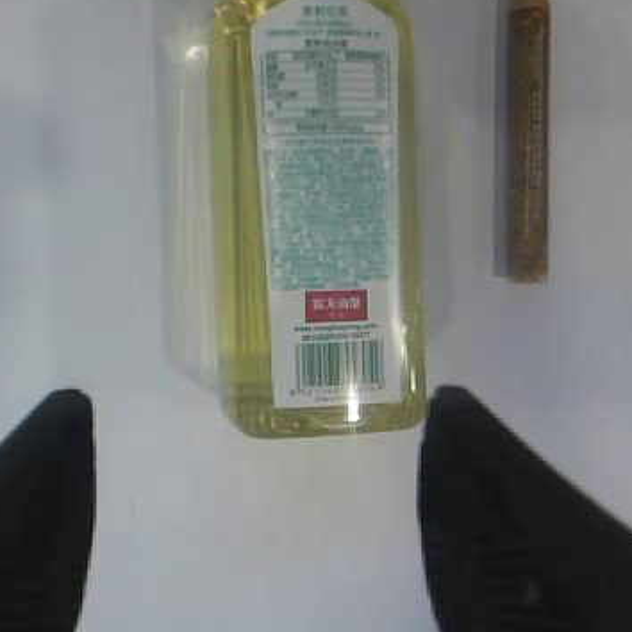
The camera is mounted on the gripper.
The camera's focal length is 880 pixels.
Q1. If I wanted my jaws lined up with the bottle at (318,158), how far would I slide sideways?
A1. Roughly 1.8 cm to the right.

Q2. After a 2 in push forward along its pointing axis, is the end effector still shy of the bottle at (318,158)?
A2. Yep

